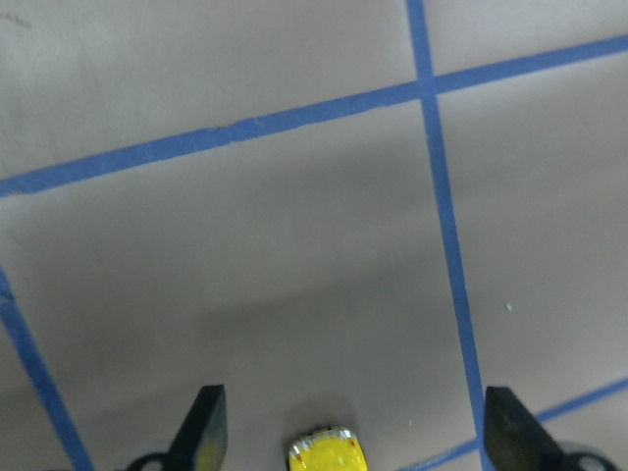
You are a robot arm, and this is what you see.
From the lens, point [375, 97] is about 9.6 inches away.
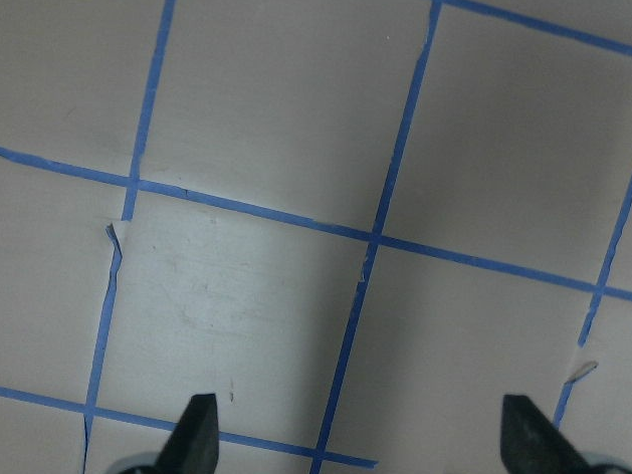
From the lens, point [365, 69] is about 17.4 inches away.
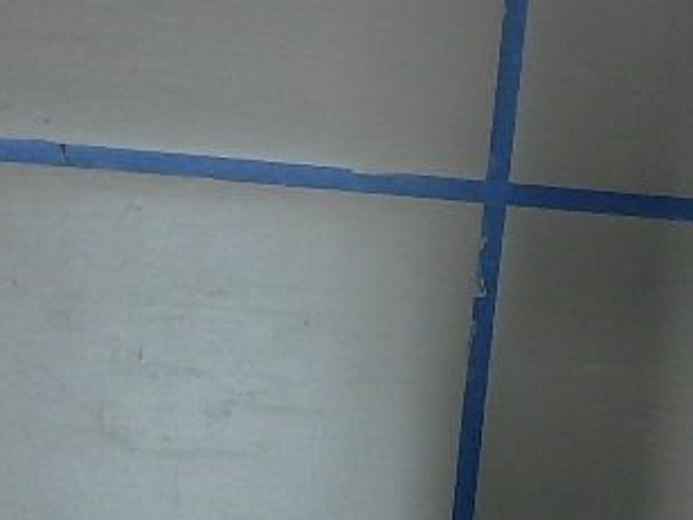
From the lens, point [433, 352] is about 18.5 inches away.
